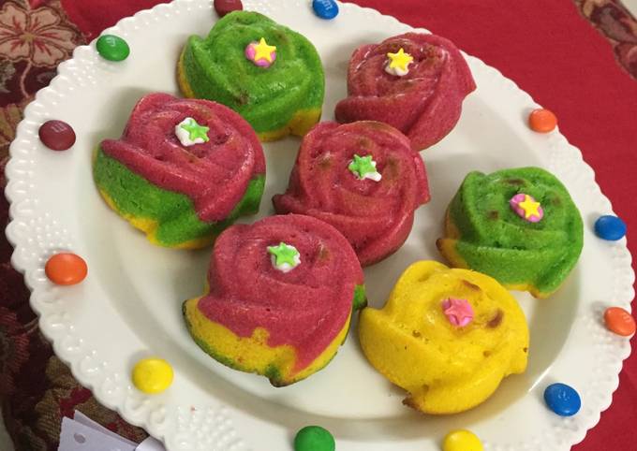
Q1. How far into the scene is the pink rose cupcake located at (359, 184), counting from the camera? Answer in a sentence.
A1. The camera is 0.372 metres from the pink rose cupcake located at (359, 184).

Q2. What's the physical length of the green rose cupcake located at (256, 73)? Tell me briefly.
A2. close to 0.054 metres

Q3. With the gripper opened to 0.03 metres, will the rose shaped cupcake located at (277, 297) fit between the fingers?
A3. Nope.

